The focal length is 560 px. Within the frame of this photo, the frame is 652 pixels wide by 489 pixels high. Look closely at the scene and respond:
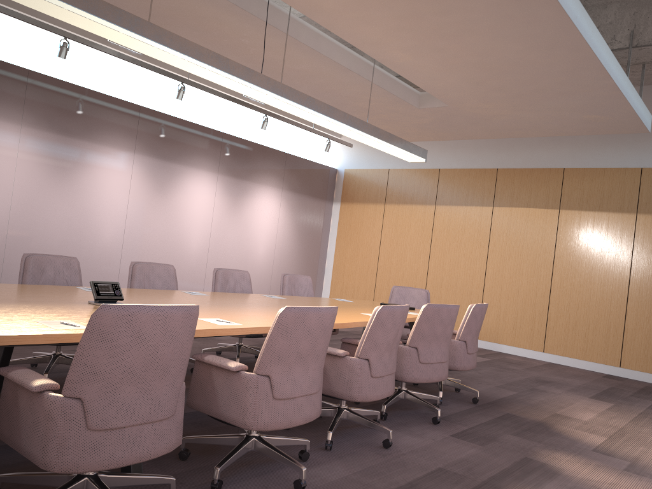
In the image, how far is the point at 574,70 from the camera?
4.97 meters

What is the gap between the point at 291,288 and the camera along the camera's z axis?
6706mm

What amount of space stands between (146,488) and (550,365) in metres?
7.14

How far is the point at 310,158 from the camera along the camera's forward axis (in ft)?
37.9

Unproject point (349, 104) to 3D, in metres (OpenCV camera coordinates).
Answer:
(0.28, -1.72, 6.91)

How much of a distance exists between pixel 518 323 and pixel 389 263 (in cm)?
266

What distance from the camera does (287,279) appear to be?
666cm

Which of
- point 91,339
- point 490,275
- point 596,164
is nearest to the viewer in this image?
point 91,339

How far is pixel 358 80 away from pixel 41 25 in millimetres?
3270

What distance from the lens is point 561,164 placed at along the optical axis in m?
8.92

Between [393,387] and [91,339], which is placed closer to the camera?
[91,339]

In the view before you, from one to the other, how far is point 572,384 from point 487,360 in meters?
1.40

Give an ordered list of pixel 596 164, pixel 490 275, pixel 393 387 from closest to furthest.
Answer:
1. pixel 393 387
2. pixel 596 164
3. pixel 490 275

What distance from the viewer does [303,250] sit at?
1110 centimetres

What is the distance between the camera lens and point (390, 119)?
24.3 ft

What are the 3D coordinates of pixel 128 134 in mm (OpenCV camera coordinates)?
(-2793, -1552, 7978)

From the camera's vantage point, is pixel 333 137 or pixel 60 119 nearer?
pixel 60 119

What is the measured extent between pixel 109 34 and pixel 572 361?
7808 mm

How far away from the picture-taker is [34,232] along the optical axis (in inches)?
279

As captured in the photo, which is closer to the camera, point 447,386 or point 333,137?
point 447,386

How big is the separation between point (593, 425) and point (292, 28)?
14.5 ft

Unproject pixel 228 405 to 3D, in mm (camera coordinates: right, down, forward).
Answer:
(-486, 809, 2829)

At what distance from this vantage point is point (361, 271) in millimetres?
11107
